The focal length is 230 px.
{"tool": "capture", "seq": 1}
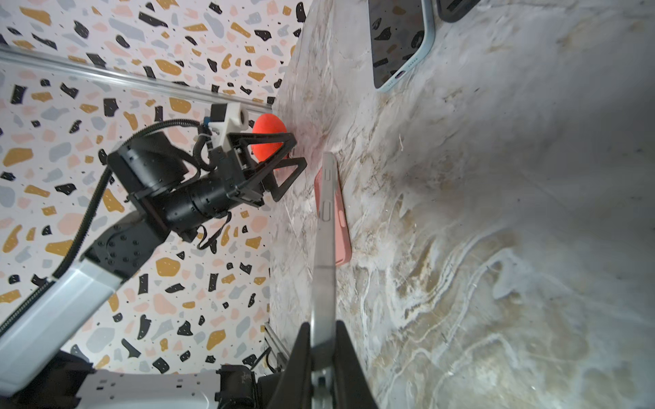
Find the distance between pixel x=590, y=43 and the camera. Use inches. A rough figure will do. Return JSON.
{"estimate_in": 4}
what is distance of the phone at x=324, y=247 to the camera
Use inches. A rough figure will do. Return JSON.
{"estimate_in": 4}
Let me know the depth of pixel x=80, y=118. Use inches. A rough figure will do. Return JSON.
{"estimate_in": 26}
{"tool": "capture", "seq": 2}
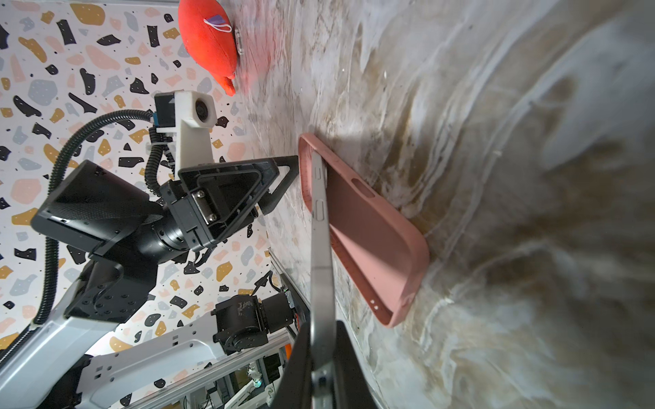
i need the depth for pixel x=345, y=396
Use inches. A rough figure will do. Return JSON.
{"estimate_in": 2}
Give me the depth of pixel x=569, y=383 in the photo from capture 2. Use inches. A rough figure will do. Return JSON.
{"estimate_in": 3}
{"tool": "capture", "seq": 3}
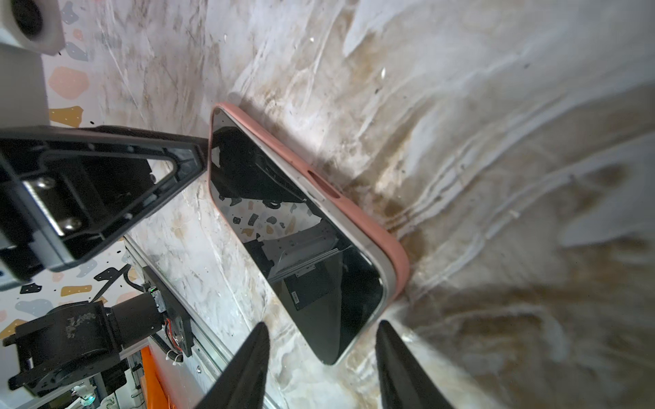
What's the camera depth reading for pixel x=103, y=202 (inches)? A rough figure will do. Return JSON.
{"estimate_in": 5}
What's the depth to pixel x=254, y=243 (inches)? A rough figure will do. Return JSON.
{"estimate_in": 5}
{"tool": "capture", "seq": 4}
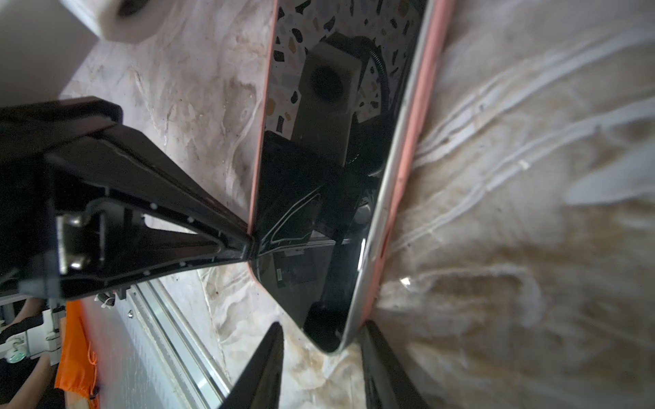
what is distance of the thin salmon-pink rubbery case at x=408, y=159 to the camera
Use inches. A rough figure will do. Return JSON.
{"estimate_in": 3}
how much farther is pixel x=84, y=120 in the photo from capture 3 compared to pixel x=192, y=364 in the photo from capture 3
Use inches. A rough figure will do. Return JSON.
{"estimate_in": 6}
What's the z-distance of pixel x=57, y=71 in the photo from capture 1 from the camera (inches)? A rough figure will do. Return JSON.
{"estimate_in": 26}
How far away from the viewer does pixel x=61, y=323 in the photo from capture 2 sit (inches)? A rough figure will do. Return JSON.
{"estimate_in": 10}
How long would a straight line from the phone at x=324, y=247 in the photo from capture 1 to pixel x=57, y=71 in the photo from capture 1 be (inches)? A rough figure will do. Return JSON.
{"estimate_in": 40}
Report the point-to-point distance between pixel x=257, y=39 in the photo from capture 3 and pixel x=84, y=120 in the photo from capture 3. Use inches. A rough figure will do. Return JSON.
{"estimate_in": 24}
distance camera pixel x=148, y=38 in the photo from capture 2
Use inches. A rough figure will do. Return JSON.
{"estimate_in": 25}
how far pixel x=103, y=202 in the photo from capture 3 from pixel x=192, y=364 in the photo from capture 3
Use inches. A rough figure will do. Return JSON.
{"estimate_in": 13}
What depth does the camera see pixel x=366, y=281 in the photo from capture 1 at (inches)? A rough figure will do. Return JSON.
{"estimate_in": 10}
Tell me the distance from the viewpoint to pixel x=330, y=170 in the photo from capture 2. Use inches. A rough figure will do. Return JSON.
{"estimate_in": 7}
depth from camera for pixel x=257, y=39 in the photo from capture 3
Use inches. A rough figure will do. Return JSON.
{"estimate_in": 5}
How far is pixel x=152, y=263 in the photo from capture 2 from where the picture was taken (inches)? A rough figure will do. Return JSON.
{"estimate_in": 10}
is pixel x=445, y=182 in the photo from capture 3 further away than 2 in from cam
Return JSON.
{"estimate": true}
